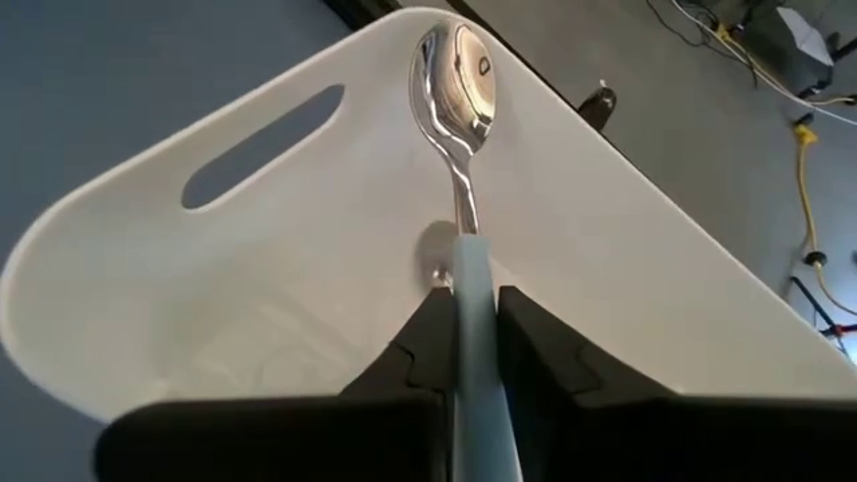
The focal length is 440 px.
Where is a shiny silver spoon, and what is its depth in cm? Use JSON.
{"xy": [450, 66], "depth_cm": 12.5}
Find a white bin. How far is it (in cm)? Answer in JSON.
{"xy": [236, 299], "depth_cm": 15.5}
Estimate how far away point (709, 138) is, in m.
1.811
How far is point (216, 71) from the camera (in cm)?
19.4
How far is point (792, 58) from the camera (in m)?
2.331
